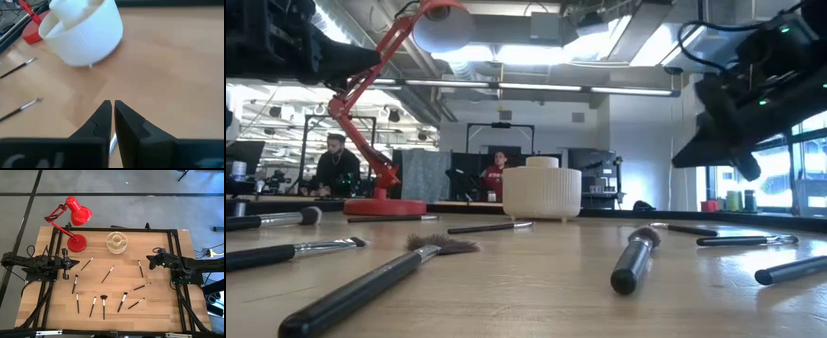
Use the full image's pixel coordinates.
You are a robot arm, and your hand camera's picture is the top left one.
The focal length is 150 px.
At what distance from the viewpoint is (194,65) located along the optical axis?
0.715 feet

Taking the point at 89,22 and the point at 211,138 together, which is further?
the point at 89,22

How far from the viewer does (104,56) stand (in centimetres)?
30.7

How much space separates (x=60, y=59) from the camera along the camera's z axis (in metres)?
0.371

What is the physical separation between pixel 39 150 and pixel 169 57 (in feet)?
0.794

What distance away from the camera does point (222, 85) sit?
186 mm

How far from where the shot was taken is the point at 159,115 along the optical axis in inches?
7.58

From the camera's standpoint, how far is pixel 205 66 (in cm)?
21.0

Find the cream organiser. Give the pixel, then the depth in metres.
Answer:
[83,34], 0.238 metres

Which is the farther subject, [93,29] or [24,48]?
[24,48]

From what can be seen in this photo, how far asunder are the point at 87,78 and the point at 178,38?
171 mm

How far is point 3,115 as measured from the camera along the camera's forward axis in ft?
1.072

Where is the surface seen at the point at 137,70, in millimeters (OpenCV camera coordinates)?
(40, -22, 253)

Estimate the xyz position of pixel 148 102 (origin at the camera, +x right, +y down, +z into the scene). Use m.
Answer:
(0.048, 0.025, 0.209)

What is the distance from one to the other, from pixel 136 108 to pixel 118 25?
0.160 m

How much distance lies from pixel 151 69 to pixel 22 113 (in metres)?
0.268

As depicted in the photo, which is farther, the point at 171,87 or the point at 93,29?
the point at 93,29

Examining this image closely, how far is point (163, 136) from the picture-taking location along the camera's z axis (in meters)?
0.062
